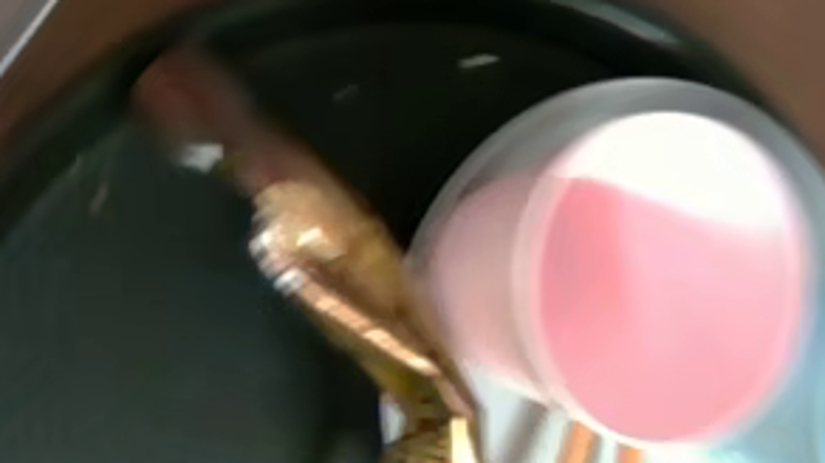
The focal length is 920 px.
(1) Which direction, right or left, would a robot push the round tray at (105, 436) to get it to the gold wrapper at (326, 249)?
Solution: right
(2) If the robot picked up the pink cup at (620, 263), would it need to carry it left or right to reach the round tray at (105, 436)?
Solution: left
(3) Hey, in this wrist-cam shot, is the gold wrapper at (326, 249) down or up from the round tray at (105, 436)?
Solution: up
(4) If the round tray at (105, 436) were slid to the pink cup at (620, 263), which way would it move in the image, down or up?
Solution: up
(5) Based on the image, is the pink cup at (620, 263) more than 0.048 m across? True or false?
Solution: True.
